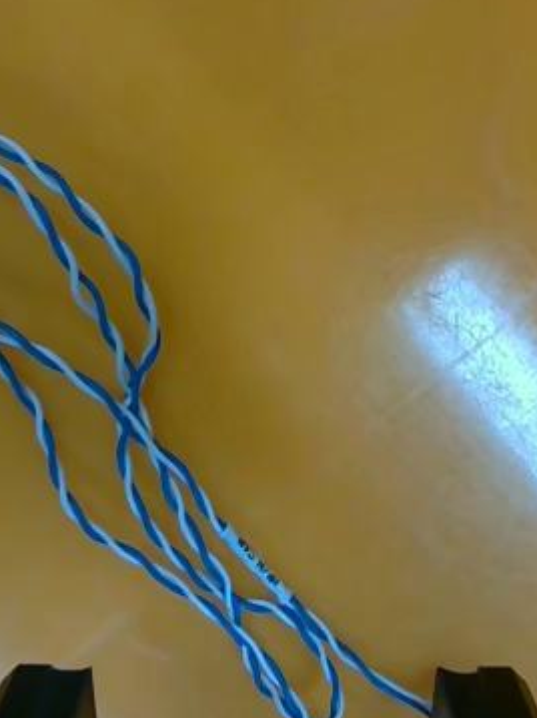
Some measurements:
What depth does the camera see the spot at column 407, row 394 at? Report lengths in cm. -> 14 cm from the camera.
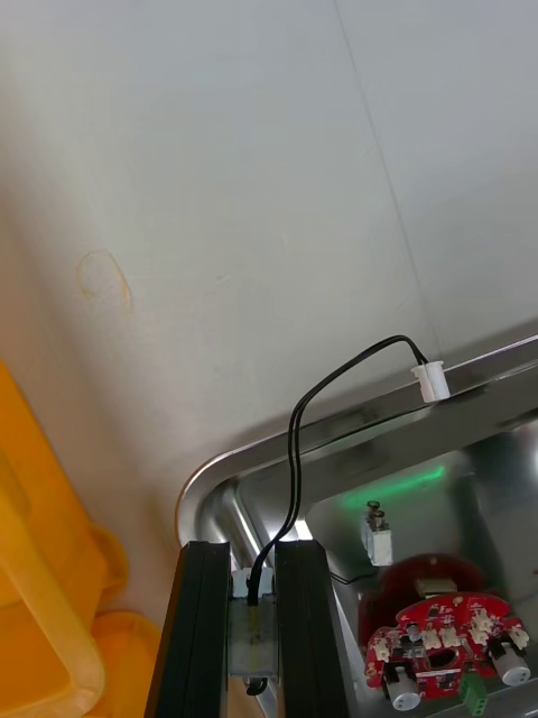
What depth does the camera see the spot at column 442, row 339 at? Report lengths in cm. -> 22 cm from the camera.
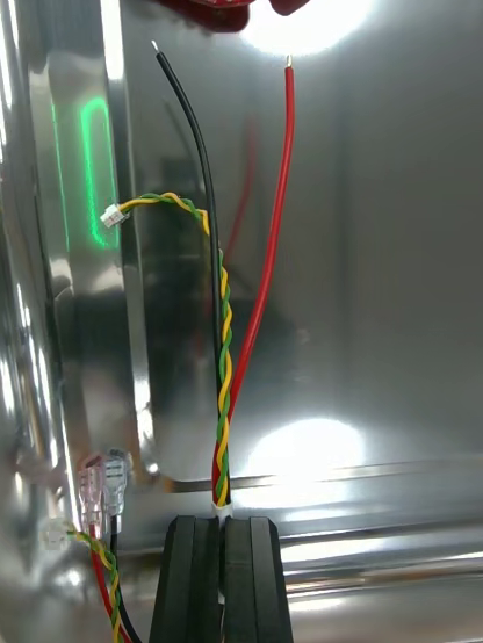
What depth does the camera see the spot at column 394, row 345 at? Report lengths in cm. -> 15 cm from the camera.
